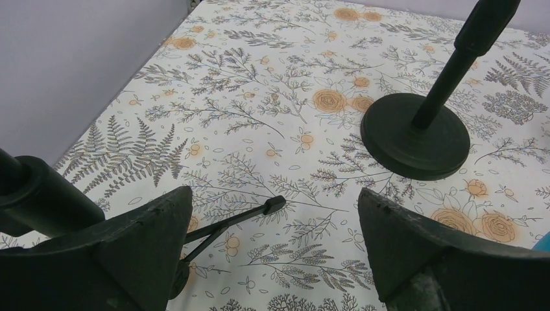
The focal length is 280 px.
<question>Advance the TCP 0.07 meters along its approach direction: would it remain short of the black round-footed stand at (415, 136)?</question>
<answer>Yep.</answer>
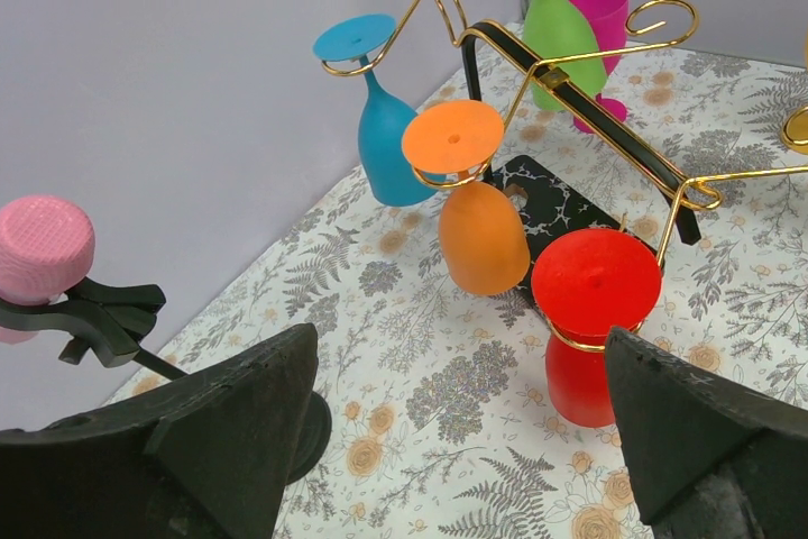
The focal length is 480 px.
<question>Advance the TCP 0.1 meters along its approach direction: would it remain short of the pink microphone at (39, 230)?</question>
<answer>Nope.</answer>
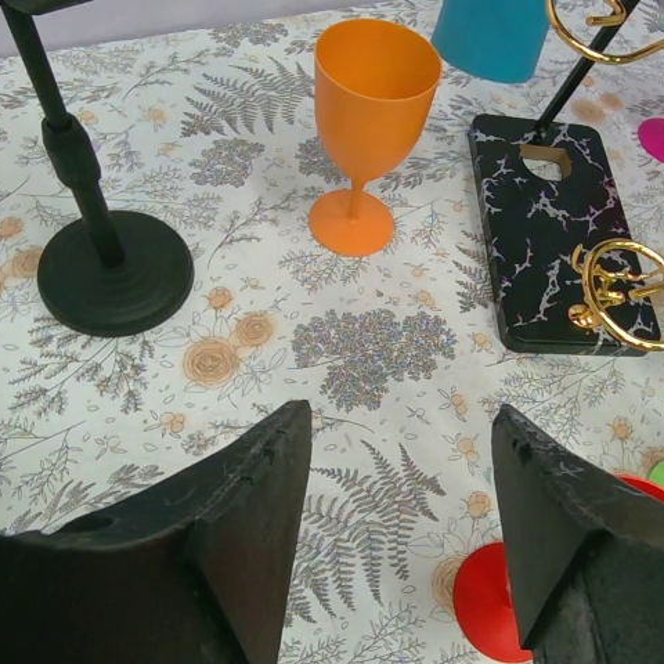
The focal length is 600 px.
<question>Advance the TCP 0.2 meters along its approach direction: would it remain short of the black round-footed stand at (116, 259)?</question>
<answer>Yep.</answer>
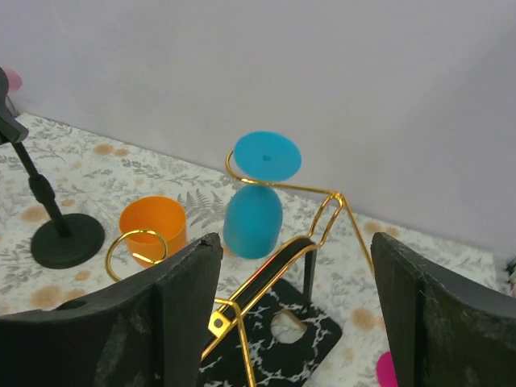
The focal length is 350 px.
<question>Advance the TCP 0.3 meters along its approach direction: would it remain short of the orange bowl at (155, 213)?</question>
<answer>Nope.</answer>
